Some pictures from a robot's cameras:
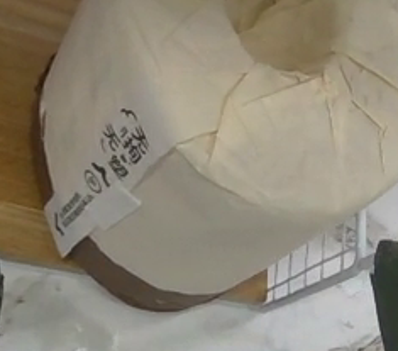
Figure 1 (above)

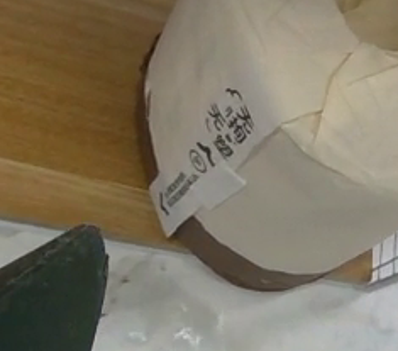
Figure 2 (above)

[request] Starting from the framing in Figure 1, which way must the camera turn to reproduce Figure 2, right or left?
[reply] left
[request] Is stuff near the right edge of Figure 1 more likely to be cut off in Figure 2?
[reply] yes
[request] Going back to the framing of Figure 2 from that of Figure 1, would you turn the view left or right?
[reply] left
